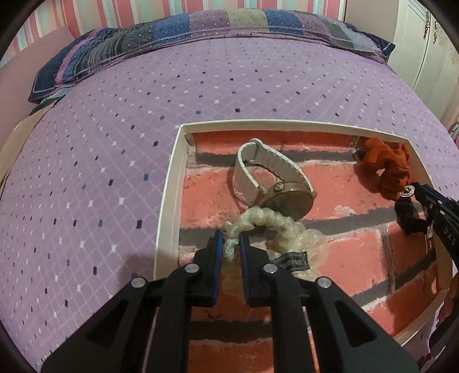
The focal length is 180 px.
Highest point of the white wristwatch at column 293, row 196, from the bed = 0.043 m
